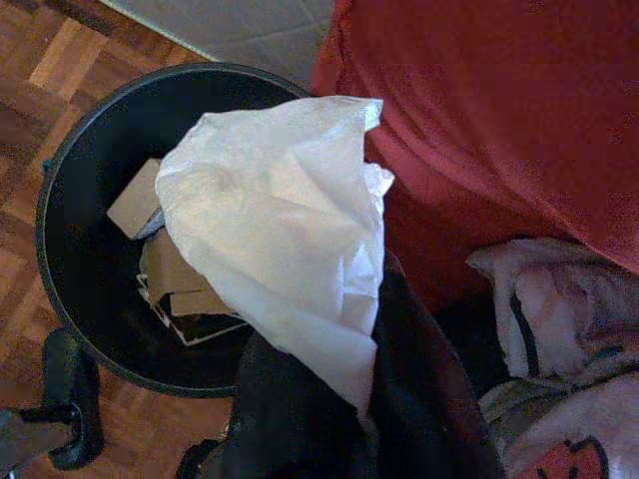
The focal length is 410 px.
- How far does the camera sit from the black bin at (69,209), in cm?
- 36.3 cm
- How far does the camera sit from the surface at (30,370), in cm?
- 59.3 cm
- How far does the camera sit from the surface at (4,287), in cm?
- 60.1 cm
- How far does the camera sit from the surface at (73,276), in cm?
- 36.1 cm
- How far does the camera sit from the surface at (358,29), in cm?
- 23.0 cm
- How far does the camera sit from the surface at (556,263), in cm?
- 33.6 cm
